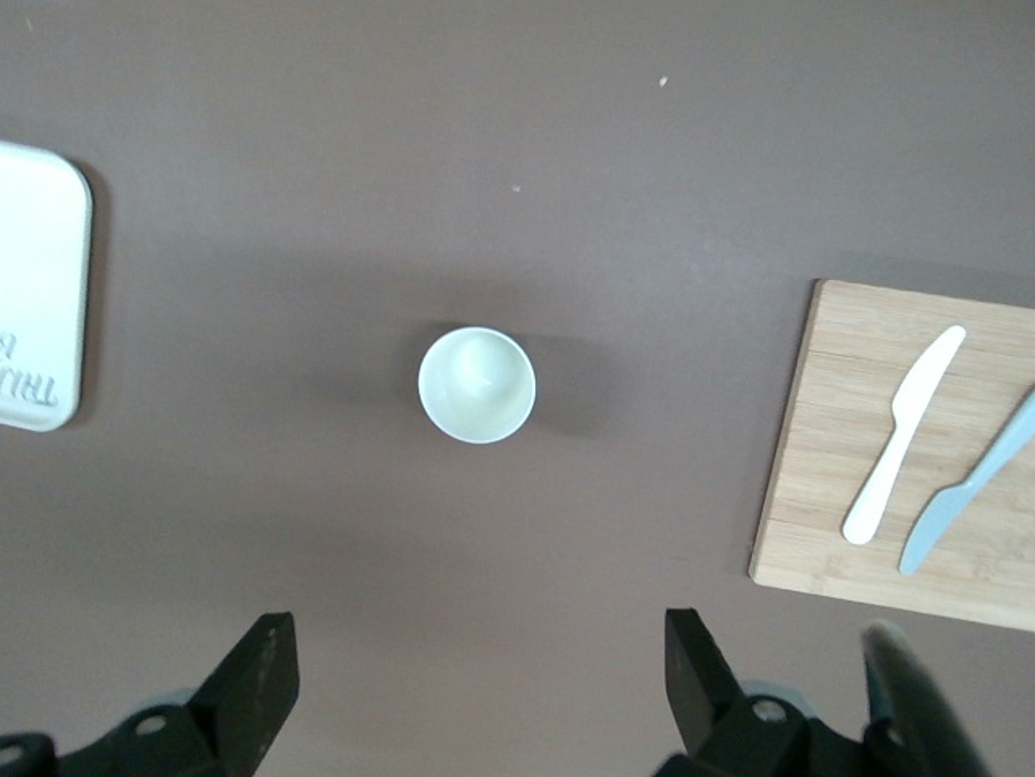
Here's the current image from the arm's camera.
Edge to edge, how wide is the cup at pixel (476, 381) in centimeters? Answer in JSON. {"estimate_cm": 8.1}
Where along the depth axis is the cup at pixel (476, 381), counting from the camera in centimeters? Answer in JSON. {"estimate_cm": 47.5}
